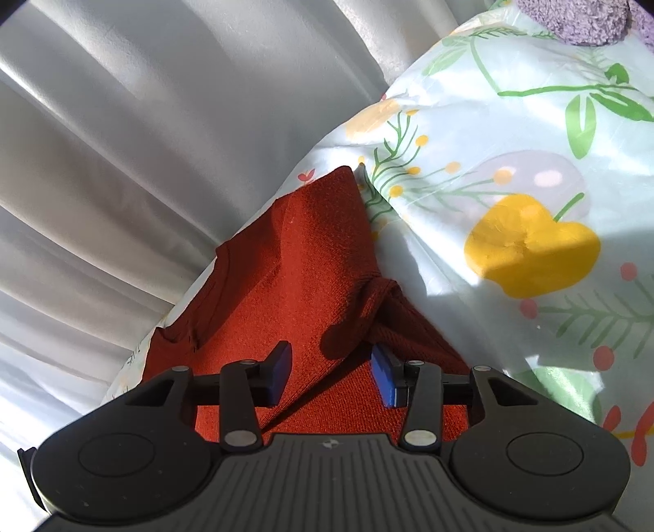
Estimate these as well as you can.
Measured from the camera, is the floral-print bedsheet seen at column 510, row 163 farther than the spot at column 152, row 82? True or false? false
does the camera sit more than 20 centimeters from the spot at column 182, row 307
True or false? true
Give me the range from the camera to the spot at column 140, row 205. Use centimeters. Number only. 37.8
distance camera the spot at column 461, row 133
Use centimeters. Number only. 20.7
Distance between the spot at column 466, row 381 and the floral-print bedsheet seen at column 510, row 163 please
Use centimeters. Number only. 15.7
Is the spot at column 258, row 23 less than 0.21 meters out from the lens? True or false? false
